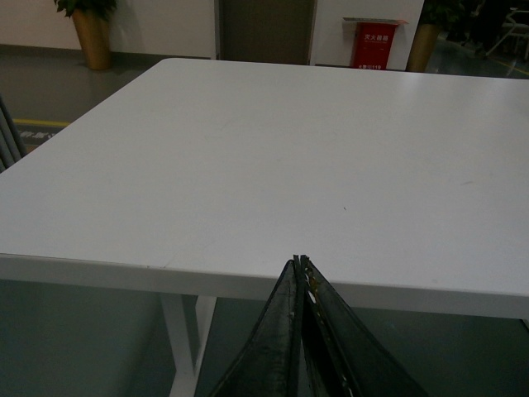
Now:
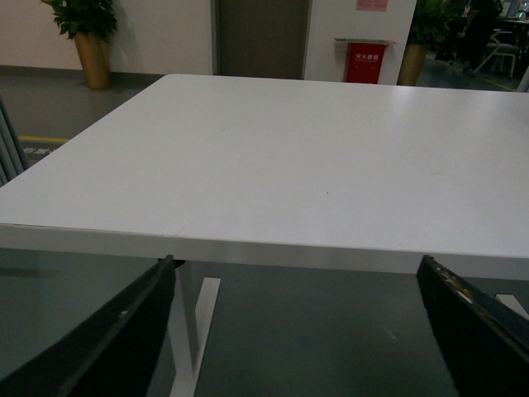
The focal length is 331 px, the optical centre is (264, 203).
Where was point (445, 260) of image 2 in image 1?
[489, 301]
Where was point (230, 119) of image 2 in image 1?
[232, 112]
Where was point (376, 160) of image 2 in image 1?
[398, 165]
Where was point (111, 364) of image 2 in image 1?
on the gripper
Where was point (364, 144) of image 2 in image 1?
[383, 144]
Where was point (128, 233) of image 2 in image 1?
[109, 264]
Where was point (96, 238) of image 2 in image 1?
[71, 268]
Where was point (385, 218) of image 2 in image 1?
[414, 243]
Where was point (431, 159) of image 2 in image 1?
[459, 163]
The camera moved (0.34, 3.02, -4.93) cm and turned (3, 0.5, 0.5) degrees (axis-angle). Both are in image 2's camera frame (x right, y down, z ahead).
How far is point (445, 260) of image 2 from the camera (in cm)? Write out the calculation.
Same point in image 1: (489, 301)
Lens distortion: small
Without the rotation = (489, 301) rotated by (-3, -0.5, -0.5) degrees = (489, 318)
Disparity in y = 318 - 260 = 58 px
Pixels from centre = 318 - 203 = 115 px
Depth = (focal length * move down - pixels from centre * move ahead) / disparity = (331 * 3.02 - 115 * (-4.93)) / 58 = (999.62 - (-566.95)) / 58 = 1566.57 / 58 = 27.0 cm
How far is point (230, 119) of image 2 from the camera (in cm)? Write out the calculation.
Same point in image 1: (232, 112)
Lens distortion: small
Without the rotation = (232, 112) rotated by (-3, -0.5, -0.5) degrees = (229, 131)
Disparity in y = 131 - 119 = 12 px
Pixels from centre = 131 - 203 = -72 px
Depth = (focal length * move down - pixels from centre * move ahead) / disparity = (331 * 3.02 - (-72) * (-4.93)) / 12 = (999.62 - 354.96) / 12 = 644.66 / 12 = 53.7 cm
